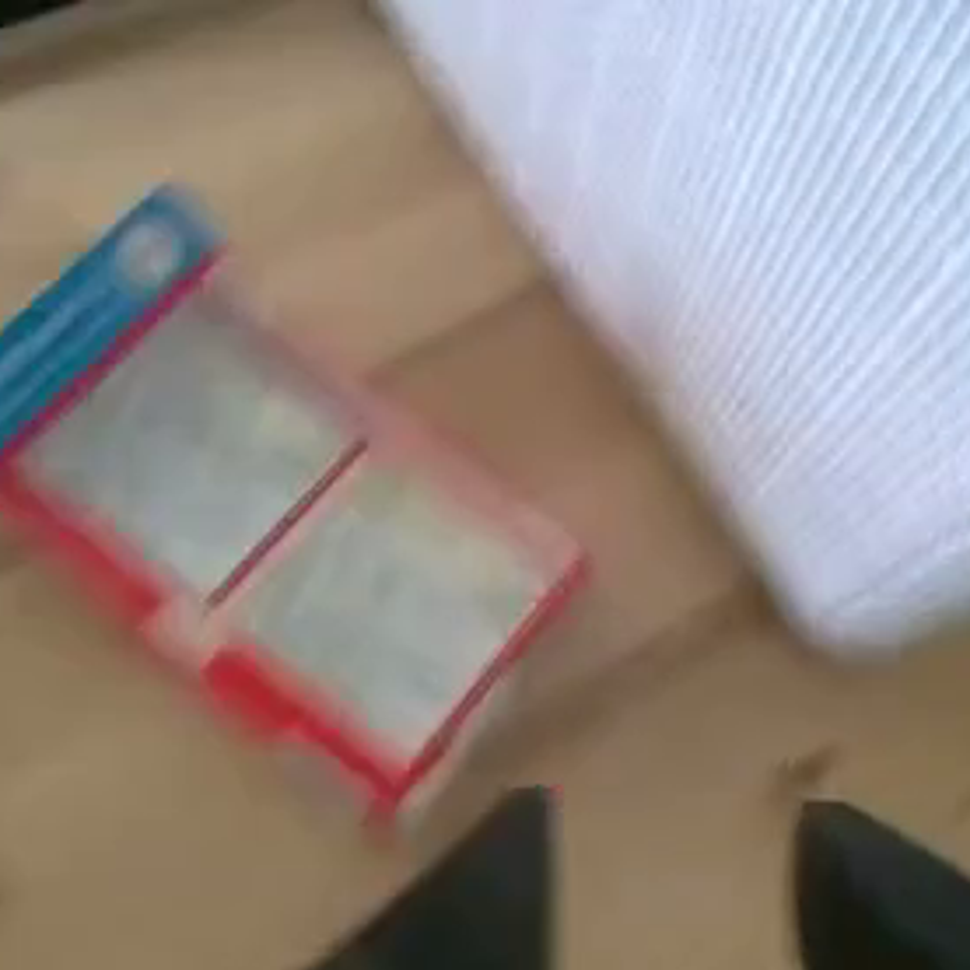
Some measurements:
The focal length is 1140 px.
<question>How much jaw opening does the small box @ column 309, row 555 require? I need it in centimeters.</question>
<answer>7.6 centimeters</answer>
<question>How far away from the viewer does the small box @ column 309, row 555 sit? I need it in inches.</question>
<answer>10.1 inches</answer>
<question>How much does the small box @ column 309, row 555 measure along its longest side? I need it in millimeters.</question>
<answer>133 millimeters</answer>
